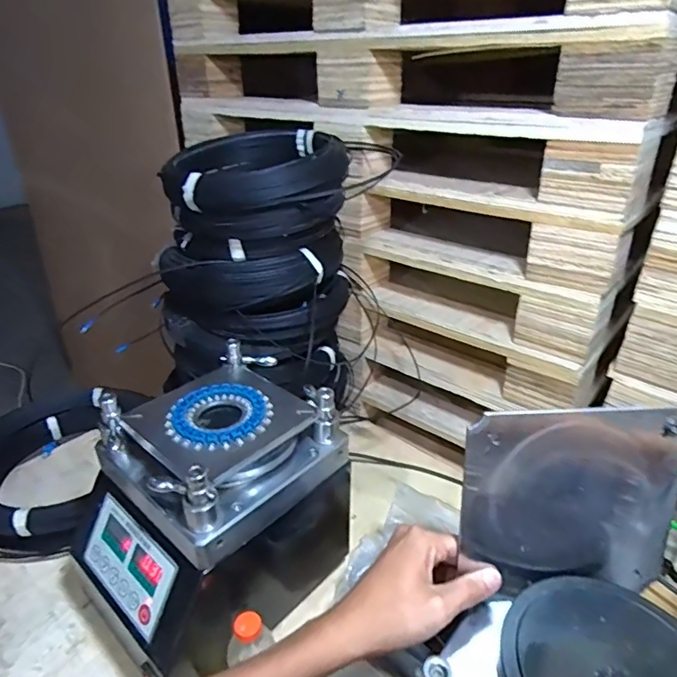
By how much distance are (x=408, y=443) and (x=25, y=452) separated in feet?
2.288

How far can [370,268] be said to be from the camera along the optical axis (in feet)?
3.495

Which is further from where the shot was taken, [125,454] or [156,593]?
[125,454]

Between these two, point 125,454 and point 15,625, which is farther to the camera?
point 15,625

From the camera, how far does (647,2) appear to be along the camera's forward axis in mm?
587

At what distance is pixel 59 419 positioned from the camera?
0.964 metres

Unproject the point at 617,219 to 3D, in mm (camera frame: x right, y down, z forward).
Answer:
(386, -165, 700)

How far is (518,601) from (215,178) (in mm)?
669

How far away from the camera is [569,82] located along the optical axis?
26.40 inches

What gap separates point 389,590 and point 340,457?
0.777 ft

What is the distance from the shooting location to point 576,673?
347mm

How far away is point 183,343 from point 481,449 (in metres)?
0.676

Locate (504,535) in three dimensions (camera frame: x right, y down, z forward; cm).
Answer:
(13.2, 15.7, 40.5)

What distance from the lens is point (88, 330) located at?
50.34 inches

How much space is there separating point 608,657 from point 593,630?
0.020 metres

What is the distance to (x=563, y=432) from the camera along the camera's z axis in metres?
0.383

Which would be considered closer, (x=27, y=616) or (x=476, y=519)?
(x=476, y=519)

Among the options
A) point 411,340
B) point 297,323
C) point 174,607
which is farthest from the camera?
point 411,340

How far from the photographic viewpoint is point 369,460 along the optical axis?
0.920 meters

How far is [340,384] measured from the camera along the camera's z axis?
101.2cm

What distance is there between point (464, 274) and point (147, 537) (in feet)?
2.085

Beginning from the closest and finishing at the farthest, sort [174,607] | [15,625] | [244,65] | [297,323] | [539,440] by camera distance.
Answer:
[539,440] < [174,607] < [15,625] < [297,323] < [244,65]

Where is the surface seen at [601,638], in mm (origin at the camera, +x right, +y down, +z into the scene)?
(190, 217, 368)
